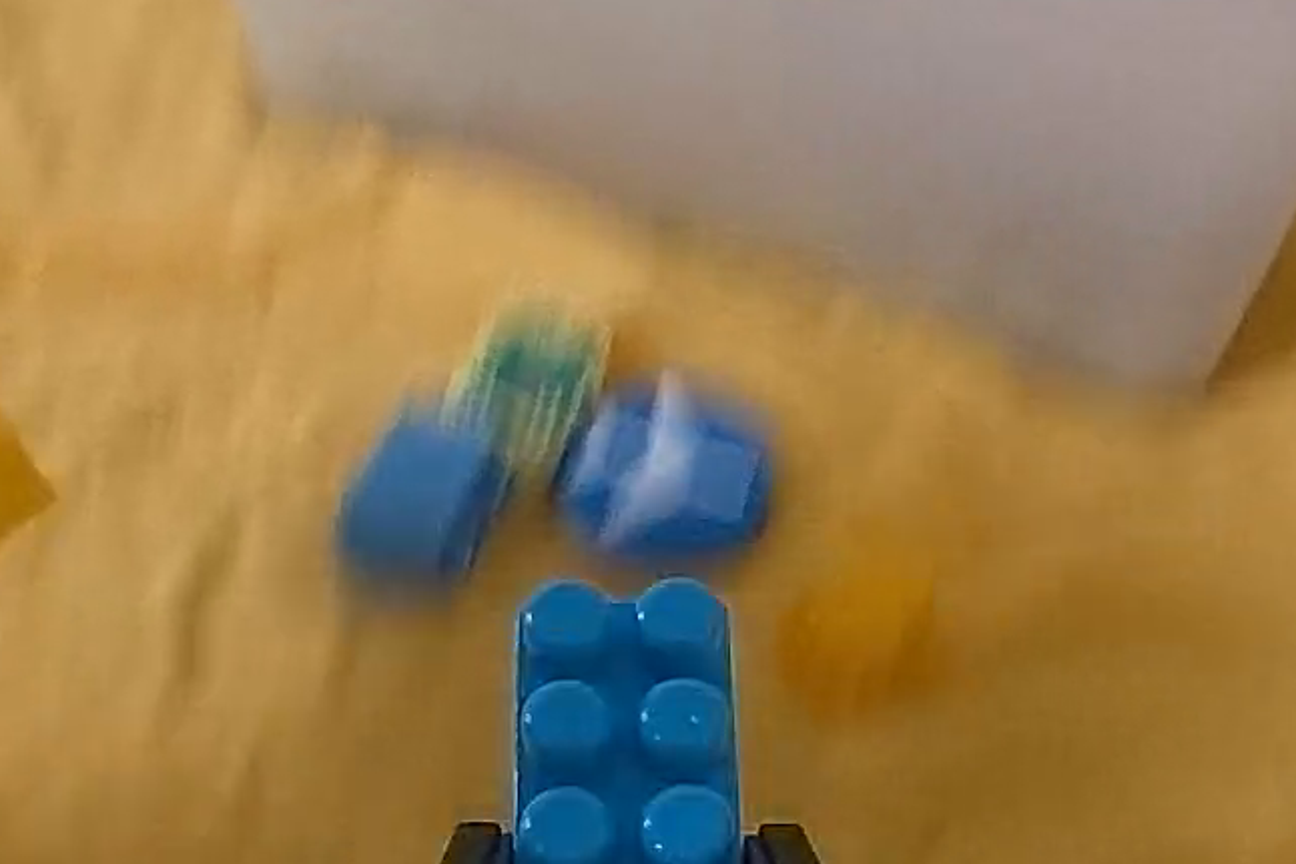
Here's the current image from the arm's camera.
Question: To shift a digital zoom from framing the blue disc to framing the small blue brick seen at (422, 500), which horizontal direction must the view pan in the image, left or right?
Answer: Left

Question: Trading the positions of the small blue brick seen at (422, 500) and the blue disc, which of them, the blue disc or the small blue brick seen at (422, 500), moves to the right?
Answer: The small blue brick

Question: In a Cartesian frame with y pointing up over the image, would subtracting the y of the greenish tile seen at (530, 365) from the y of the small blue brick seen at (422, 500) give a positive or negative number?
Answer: Negative

